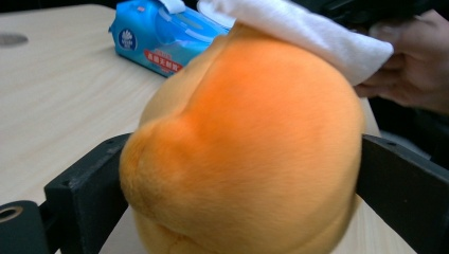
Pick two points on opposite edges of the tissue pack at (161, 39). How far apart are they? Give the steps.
Actual size ~ 8.0 cm
Edges: (148, 68), (174, 14)
Size in pixels = sqrt((174 - 148)**2 + (68 - 14)**2) = 60 px
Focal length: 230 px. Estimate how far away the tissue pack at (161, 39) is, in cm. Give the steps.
Depth = focal length * actual size / size in pixels = 230 * 8.0 / 60 = 30.7 cm
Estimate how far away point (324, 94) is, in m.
0.07
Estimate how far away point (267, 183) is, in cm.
5.9
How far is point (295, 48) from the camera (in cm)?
9.0
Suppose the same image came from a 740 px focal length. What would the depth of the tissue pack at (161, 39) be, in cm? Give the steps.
Depth = focal length * actual size / size in pixels = 740 * 8.0 / 60 = 98.7 cm
